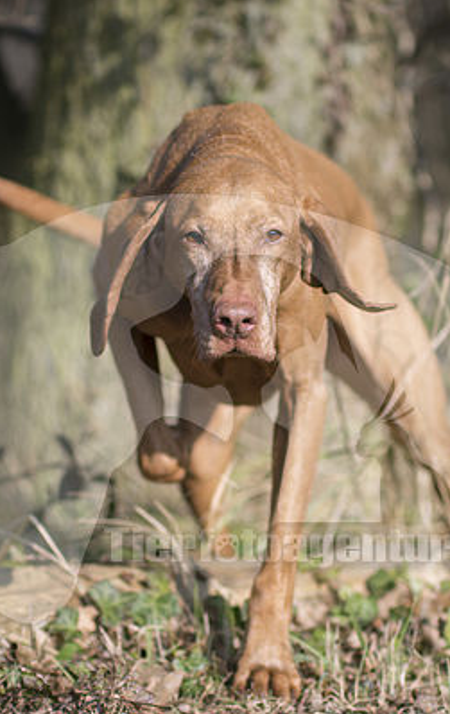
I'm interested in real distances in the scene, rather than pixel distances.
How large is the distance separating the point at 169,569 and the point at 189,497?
34 cm

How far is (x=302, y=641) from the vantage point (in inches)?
328

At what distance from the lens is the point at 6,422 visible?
1309 cm

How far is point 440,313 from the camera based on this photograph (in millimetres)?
10672

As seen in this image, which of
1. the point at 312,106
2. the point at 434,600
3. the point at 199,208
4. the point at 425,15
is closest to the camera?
the point at 199,208

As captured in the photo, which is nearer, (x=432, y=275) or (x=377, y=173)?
(x=432, y=275)

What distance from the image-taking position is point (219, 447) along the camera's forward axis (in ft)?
29.6

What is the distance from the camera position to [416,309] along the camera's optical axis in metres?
10.5

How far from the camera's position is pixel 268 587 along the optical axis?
308 inches

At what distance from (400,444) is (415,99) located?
638 centimetres

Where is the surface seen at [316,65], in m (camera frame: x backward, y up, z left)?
(-12.30, 1.44, -0.45)

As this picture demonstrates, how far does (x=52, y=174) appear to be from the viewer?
44.4ft

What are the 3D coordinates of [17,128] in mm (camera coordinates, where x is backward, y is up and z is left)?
(-14662, 1345, 1224)

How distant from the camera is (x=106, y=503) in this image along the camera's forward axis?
1014 centimetres

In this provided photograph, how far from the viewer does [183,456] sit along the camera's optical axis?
29.0ft

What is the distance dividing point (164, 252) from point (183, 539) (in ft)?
7.12

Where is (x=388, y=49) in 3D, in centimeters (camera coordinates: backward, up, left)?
(-1295, 160, -85)

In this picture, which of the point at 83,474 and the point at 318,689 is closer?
the point at 318,689

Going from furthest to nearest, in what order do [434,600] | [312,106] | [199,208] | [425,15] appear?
[425,15], [312,106], [434,600], [199,208]

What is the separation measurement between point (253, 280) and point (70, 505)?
3.03 metres

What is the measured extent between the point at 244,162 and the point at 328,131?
4.67m

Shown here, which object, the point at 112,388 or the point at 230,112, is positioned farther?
the point at 112,388

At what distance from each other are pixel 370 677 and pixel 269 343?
4.50 ft
